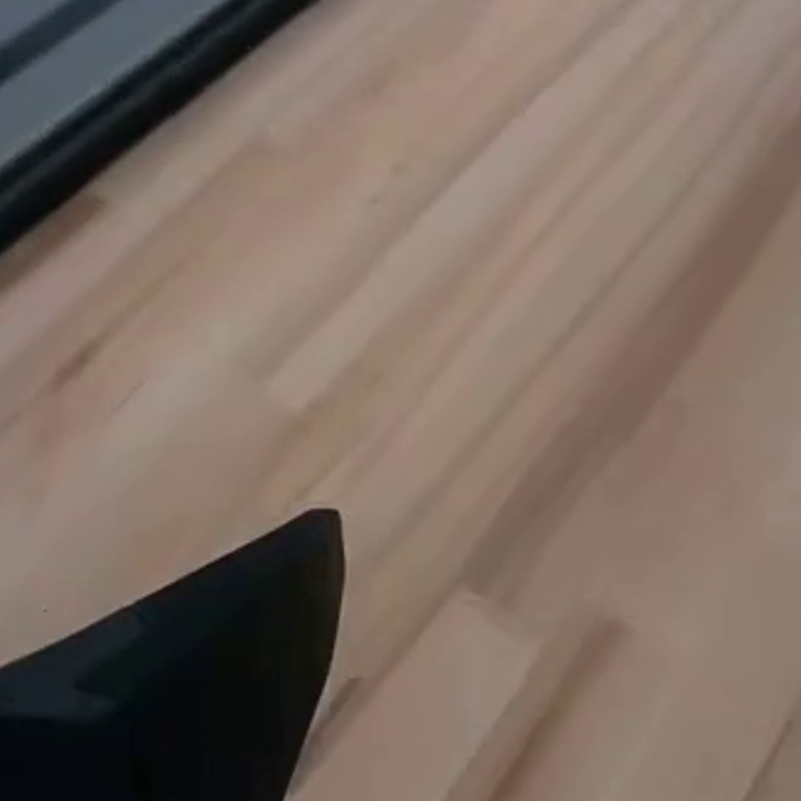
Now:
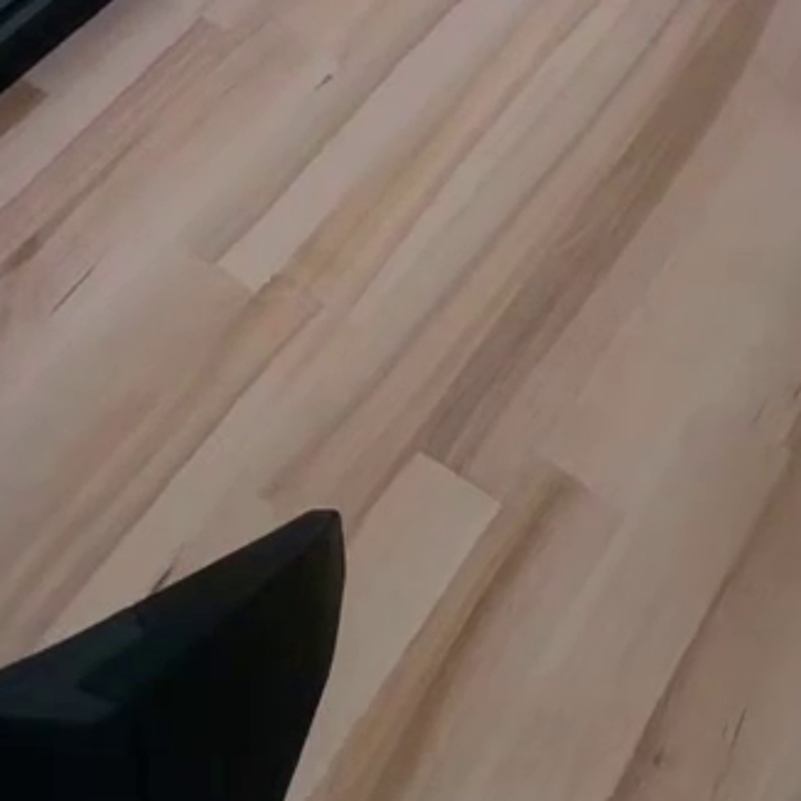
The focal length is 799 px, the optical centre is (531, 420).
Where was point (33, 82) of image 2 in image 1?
[95, 192]
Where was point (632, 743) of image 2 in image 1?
out of view
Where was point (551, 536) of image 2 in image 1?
[598, 681]
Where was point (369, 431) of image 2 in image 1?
[412, 560]
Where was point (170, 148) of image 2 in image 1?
[225, 261]
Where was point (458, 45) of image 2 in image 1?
[514, 161]
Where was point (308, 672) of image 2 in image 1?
on the gripper
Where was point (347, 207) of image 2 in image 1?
[398, 324]
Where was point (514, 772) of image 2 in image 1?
out of view
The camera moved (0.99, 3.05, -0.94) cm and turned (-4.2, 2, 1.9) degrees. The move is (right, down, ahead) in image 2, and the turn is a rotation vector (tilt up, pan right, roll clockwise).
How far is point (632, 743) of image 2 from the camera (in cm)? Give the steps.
In image 1: out of view, so can't triangulate
Estimated depth ≈ 30.4 cm
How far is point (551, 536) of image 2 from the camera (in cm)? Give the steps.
In image 1: (598, 681)
Lens distortion: small
Without the rotation = (598, 681) rotated by (4.2, -2, -1.9) degrees = (576, 615)
Parallax in y = 615 - 536 = 79 px
Pixels from centre = 615 - 420 = 195 px
Depth = (focal length * move down - pixels from centre * move ahead) / parallax = (799 * 3.05 - 195 * (-0.94)) / 79 = (2436.95 - (-183.3)) / 79 = 2620.25 / 79 = 33.2 cm
